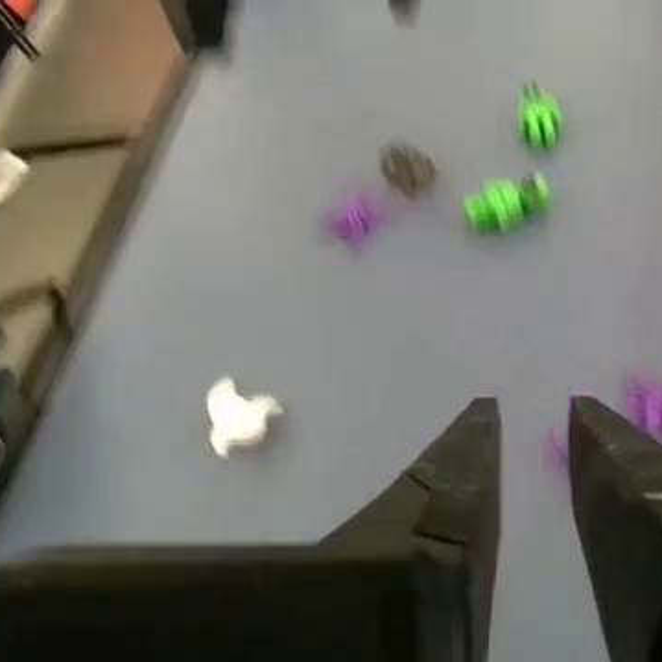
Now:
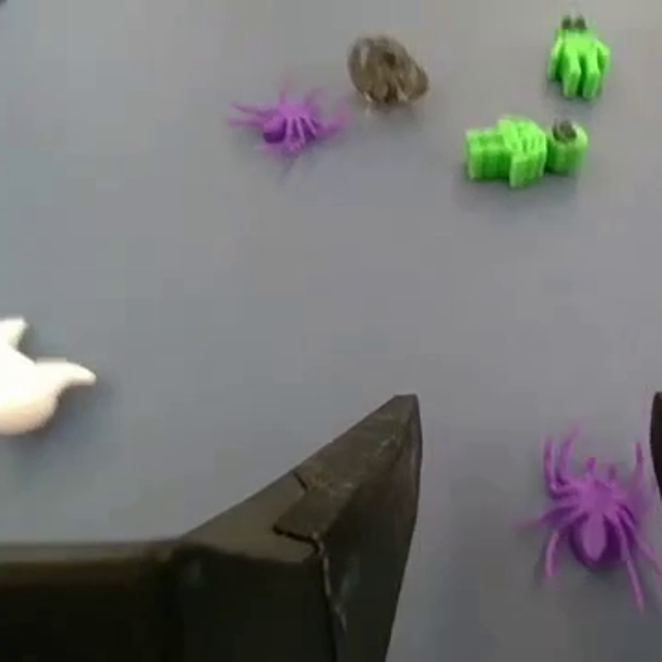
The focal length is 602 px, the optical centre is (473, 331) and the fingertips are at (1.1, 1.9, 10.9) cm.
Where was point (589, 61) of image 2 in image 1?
[545, 122]
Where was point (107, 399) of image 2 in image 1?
[293, 422]
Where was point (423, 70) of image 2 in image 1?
[430, 159]
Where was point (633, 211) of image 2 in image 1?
[590, 232]
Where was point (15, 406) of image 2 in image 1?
[249, 431]
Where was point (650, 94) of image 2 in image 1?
[598, 132]
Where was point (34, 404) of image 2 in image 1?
[257, 429]
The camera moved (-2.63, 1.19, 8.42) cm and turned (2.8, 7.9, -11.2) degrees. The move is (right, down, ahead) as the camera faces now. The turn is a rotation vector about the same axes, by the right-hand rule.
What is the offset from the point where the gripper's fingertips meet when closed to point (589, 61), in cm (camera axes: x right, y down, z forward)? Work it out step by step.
In image 1: (545, 122)
Lens distortion: small
With the camera's turn undone = (545, 122) rotated by (-2.8, -7.9, 11.2) degrees = (497, 166)
Shift in y = 166 - 61 = 105 px
Pixels from centre = 166 - 331 = -165 px
Depth = (focal length * move down - pixels from centre * move ahead) / shift = (602 * 1.19 - (-165) * 8.42) / 105 = (716.38 - (-1389.3)) / 105 = 2105.68 / 105 = 20.1 cm
Right of the camera = (x - centre x) * depth / focal length = (589 - 473) * 20.1 / 602 = 3.9 cm
Down from the camera = (y - centre y) * depth / focal length = (61 - 331) * 20.1 / 602 = -9.0 cm
Offset = (right, down, depth) - fingertips = (3.9, -9.0, 20.1) - (1.1, 1.9, 10.9) = (2.8, -10.9, 9.2) cm
Is that point where the fingertips would close? no
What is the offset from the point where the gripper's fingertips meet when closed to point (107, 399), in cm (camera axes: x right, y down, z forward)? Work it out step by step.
In image 1: (293, 422)
Lens distortion: small
With the camera's turn undone = (293, 422) rotated by (-2.8, -7.9, 11.2) degrees = (178, 410)
Shift in x = 178 - 107 = 71 px
Pixels from centre = 178 - 473 = -295 px
Depth = (focal length * move right - pixels from centre * move ahead) / shift = (602 * (-2.63) - (-295) * 8.42) / 71 = (-1583.26 - (-2483.9)) / 71 = 900.64 / 71 = 12.7 cm
Right of the camera = (x - centre x) * depth / focal length = (107 - 473) * 12.7 / 602 = -7.7 cm
Down from the camera = (y - centre y) * depth / focal length = (399 - 331) * 12.7 / 602 = 1.4 cm
Offset = (right, down, depth) - fingertips = (-7.7, 1.4, 12.7) - (1.1, 1.9, 10.9) = (-8.8, -0.5, 1.8) cm
Is that point where the fingertips would close? no
